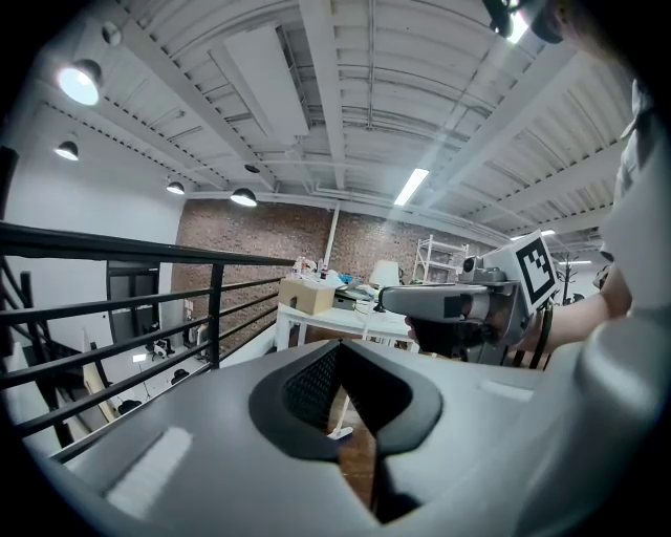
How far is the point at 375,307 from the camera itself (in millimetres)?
1097

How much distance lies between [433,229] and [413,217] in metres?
0.615

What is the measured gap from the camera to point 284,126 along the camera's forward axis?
160.1cm

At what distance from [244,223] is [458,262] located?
5826 millimetres

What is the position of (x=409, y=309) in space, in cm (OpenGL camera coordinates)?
(6.8, -4.3, -13.7)

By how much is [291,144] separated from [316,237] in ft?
7.261

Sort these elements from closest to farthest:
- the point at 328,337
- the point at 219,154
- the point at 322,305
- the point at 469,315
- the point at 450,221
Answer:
the point at 469,315, the point at 322,305, the point at 328,337, the point at 219,154, the point at 450,221

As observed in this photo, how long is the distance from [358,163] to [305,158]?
3.311 feet

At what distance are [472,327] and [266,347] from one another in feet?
5.879

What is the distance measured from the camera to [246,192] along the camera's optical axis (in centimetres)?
258.4

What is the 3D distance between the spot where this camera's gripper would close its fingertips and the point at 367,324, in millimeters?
720

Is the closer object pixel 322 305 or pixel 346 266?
pixel 322 305

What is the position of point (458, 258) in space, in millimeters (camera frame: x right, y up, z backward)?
(3091, 148, -3406)

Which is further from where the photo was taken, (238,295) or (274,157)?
(238,295)

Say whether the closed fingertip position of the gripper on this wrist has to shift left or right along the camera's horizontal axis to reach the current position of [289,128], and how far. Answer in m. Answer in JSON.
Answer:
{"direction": "left", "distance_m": 0.617}

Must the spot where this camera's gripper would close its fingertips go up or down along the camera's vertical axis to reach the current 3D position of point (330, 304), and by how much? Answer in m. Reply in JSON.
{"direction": "down", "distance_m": 0.194}

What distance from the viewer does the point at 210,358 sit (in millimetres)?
805

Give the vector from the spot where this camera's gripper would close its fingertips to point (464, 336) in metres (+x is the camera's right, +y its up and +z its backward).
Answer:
(0.136, -0.027, -0.029)

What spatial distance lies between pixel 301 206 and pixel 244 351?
11.808 ft

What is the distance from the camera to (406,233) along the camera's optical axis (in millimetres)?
3688

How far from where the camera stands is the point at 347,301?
99.0 cm

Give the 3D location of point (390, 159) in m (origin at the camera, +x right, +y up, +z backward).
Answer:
(0.955, 1.849, -2.409)

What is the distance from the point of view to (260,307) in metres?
3.914

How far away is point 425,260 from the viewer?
361.6 centimetres

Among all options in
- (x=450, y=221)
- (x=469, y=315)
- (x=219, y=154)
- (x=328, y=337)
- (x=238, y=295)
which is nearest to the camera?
(x=469, y=315)

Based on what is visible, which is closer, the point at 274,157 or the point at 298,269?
the point at 298,269

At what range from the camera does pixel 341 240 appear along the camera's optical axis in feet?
12.495
